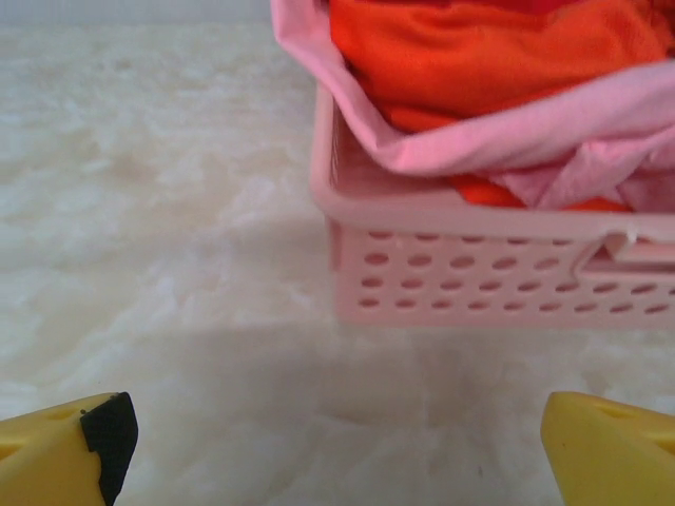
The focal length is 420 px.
From fingertips to the pink basket seen at x=423, y=257, what's the distance? [mm] Return JSON.
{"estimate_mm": 65}
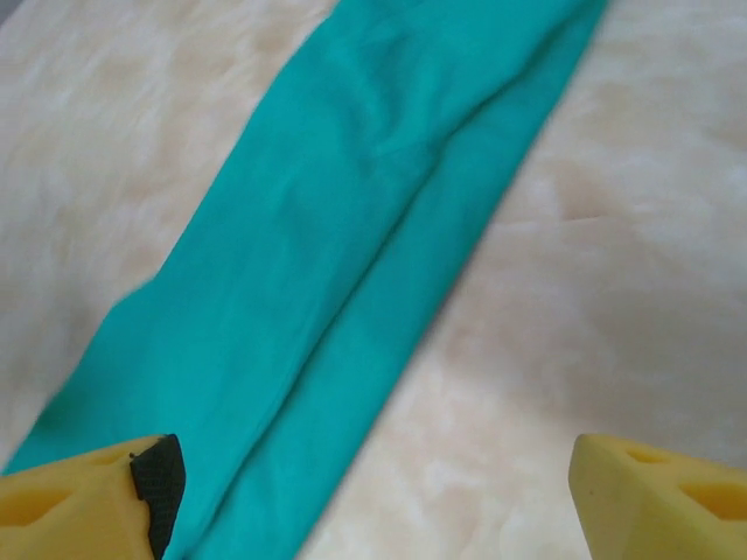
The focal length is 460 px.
From fingertips to the teal soft cloth t-shirt seen at x=269, y=341, what's the distance? [mm] Return JSON.
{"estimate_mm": 163}
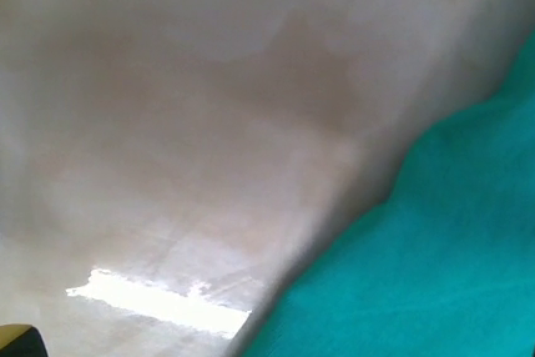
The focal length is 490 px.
From fingertips to the teal cloth seen at x=534, y=216, what's the distance? [mm] Return JSON.
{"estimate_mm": 86}
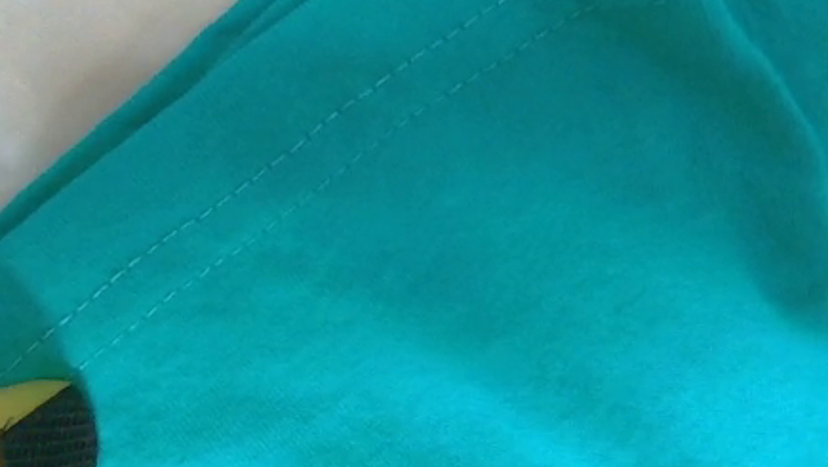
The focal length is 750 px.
From fingertips to the teal cloth seen at x=644, y=134, what's the distance? [mm] Return JSON.
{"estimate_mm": 48}
